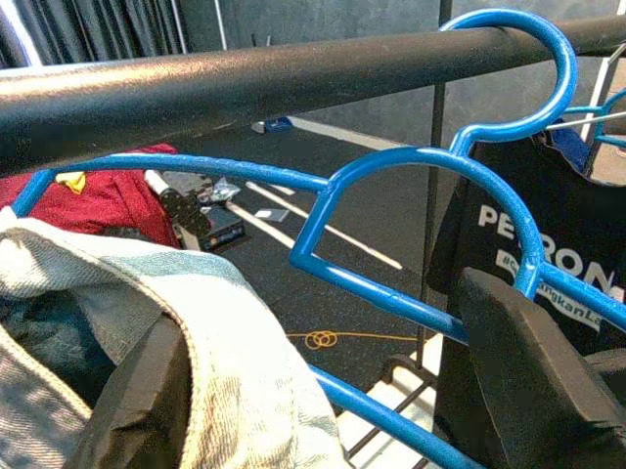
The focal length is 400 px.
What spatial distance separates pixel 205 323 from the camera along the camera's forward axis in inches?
3.36

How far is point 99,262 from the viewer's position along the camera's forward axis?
97 millimetres

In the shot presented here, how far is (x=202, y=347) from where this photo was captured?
79 millimetres

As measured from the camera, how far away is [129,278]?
9.2 cm

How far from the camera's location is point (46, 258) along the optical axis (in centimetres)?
10.3

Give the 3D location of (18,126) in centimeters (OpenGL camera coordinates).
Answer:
(-5.7, 2.1, -7.4)

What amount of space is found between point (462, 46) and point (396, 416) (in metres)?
0.131

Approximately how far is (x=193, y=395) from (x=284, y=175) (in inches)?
3.97

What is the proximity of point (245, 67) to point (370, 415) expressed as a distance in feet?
0.324

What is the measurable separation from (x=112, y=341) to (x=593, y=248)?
51.1cm

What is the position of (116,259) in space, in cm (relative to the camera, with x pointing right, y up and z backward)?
(-5.0, -0.6, -9.7)

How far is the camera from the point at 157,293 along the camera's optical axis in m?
0.088

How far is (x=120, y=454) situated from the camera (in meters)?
0.060

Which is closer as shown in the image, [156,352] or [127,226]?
[156,352]

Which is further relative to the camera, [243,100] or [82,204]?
[82,204]

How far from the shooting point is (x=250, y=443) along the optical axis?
0.260 feet

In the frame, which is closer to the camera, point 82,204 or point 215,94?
point 215,94

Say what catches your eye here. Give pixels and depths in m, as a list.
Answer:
- jeans [147,293]: 0.090 m
